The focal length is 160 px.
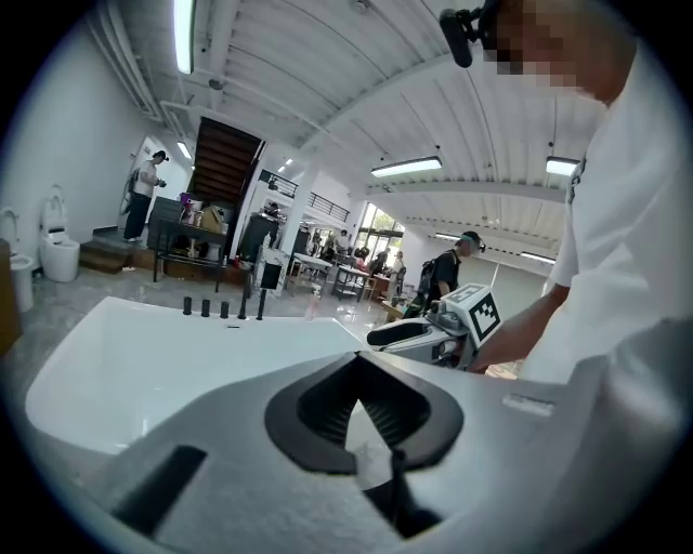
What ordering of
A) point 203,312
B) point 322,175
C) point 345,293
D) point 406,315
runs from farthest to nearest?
1. point 322,175
2. point 345,293
3. point 406,315
4. point 203,312

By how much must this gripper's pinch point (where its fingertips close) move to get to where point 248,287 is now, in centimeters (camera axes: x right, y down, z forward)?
(-51.9, 1.1, 63.6)

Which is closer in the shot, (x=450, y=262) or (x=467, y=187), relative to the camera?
(x=450, y=262)

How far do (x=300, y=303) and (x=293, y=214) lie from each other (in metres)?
1.68

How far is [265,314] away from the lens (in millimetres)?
2074

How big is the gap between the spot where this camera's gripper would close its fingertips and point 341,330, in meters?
1.11

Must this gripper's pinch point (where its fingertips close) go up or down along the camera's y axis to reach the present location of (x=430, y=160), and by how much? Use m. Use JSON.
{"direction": "up", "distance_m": 1.513}

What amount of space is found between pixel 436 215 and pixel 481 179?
85.62 inches

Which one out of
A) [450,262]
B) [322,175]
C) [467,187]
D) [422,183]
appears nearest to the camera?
[450,262]

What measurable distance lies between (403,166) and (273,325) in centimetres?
252.3

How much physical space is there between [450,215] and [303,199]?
358.3 centimetres

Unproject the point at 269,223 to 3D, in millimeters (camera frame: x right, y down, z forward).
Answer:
(-1552, -982, 2875)

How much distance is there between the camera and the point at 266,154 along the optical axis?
257.1 centimetres

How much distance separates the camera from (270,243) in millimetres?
2983

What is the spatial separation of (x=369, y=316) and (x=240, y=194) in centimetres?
420.5

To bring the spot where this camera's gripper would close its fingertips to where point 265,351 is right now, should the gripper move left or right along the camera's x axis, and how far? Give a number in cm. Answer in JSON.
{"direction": "left", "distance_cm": 43.4}

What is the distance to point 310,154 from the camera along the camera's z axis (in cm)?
277.7

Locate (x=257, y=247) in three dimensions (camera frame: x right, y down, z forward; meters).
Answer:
(-1.775, -0.523, 2.862)

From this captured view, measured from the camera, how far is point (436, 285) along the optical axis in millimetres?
1526

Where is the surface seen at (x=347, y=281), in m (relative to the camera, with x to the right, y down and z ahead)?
(-0.075, 0.182, 4.025)

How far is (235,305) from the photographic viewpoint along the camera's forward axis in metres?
1.94

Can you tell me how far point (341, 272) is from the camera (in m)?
4.15

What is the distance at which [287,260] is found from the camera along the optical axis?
265.0 cm

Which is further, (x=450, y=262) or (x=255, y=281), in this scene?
(x=255, y=281)

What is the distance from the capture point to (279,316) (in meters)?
2.18

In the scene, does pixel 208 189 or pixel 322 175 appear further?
pixel 322 175

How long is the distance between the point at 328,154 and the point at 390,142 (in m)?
1.41
